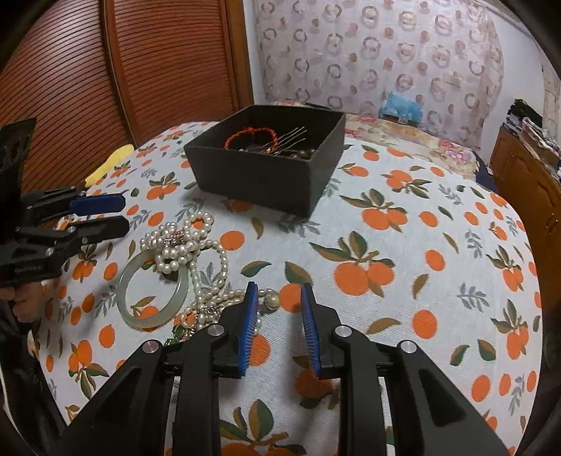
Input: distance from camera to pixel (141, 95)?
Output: 63.1 cm.
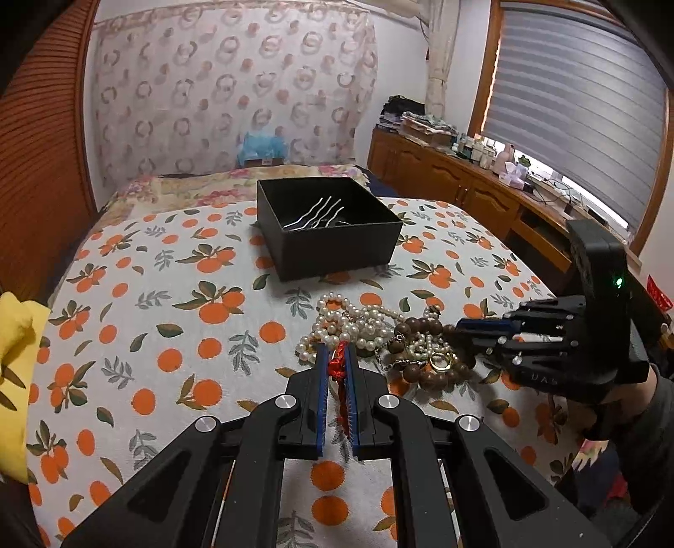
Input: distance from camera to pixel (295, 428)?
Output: 7.2 cm.
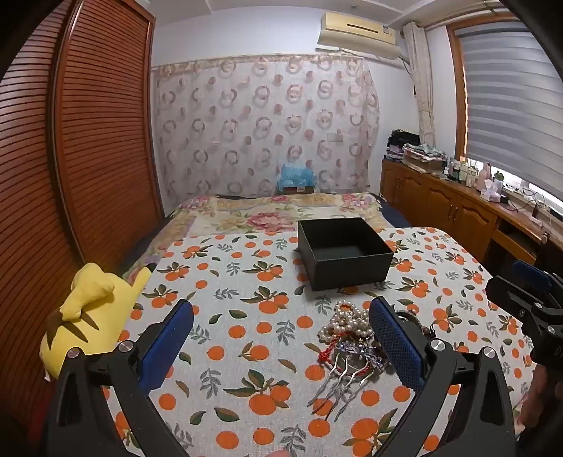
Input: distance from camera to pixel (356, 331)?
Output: 23.4 cm.
